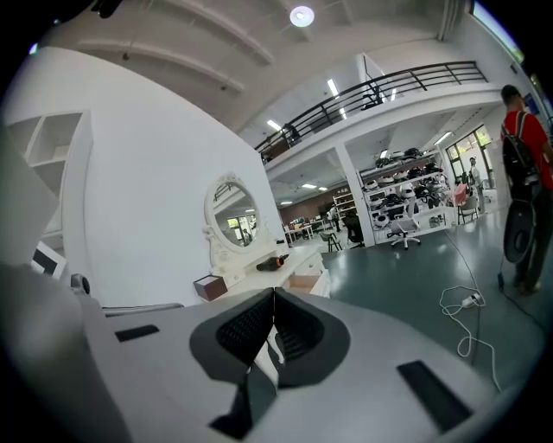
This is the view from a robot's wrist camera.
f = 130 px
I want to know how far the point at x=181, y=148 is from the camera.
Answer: Maybe 78.5 centimetres.
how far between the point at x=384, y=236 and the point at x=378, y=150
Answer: Around 270.3 centimetres, point to point.
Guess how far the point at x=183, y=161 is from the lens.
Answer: Depth: 79.3 centimetres.
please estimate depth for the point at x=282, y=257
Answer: Depth: 92.1 centimetres.
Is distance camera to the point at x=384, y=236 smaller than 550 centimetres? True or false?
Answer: true
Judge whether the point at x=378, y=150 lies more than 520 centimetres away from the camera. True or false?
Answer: false
